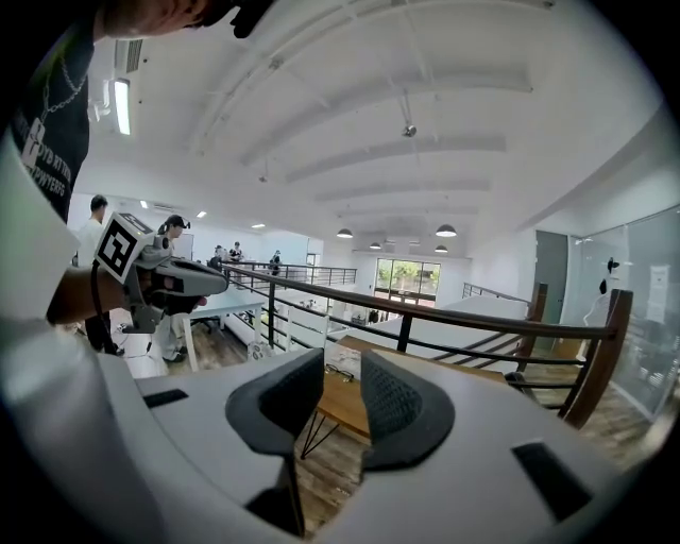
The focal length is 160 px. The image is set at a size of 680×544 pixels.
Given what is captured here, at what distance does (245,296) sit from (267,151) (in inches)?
134.88

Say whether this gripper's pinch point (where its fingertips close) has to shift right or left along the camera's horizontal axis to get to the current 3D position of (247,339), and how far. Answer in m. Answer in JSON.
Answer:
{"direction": "left", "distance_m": 1.315}

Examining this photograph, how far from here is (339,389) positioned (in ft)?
1.911

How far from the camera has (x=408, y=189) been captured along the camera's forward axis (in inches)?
171.15

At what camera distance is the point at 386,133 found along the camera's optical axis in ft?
8.537

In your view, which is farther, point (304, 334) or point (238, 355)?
point (238, 355)

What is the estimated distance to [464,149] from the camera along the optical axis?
7.562 ft

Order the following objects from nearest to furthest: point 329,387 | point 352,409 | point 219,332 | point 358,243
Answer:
point 352,409
point 329,387
point 219,332
point 358,243

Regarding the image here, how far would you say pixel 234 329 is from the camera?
7.059ft

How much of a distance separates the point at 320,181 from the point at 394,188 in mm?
2370

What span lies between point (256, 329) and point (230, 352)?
28.00 inches

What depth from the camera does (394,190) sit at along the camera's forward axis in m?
4.520

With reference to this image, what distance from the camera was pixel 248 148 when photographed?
2.964 meters

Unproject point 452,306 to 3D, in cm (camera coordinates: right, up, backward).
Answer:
(163.4, -52.1, -208.4)

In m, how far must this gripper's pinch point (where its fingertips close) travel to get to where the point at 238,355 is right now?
2.397

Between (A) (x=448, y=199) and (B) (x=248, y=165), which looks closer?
(B) (x=248, y=165)

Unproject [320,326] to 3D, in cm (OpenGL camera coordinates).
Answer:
(-16.2, -41.4, -115.8)

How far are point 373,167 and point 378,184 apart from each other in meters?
0.861

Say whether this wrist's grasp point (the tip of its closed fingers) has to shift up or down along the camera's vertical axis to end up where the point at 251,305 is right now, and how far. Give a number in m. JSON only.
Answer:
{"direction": "down", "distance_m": 0.301}

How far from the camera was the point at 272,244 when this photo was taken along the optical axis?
620.1 centimetres

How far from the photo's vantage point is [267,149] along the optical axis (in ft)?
9.828

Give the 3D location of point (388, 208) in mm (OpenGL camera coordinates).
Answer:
(1805, 2445, -5884)

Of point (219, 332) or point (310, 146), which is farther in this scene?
point (310, 146)

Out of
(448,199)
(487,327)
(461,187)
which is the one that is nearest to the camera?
(487,327)

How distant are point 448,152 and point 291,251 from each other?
5.935 m

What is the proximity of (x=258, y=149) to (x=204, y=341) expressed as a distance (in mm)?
4155

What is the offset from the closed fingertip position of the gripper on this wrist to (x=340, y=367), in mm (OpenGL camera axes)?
(0, -403, -592)
